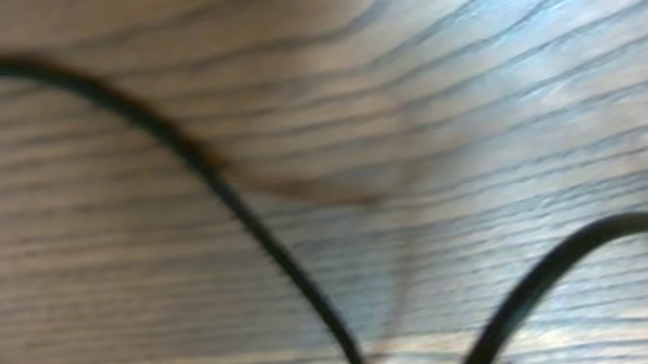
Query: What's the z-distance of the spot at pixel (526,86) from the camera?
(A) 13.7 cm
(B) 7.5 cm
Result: (A) 13.7 cm
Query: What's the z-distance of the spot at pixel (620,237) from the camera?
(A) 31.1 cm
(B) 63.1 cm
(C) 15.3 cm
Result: (C) 15.3 cm
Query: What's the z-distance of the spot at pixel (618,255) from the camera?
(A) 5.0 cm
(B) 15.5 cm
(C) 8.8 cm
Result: (B) 15.5 cm
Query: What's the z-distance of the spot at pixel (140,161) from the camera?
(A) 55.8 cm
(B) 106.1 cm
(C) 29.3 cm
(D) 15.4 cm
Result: (D) 15.4 cm
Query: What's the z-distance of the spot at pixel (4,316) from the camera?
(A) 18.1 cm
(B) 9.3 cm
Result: (A) 18.1 cm
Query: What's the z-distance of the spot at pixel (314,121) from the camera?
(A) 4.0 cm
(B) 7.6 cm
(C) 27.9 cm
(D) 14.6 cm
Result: (D) 14.6 cm
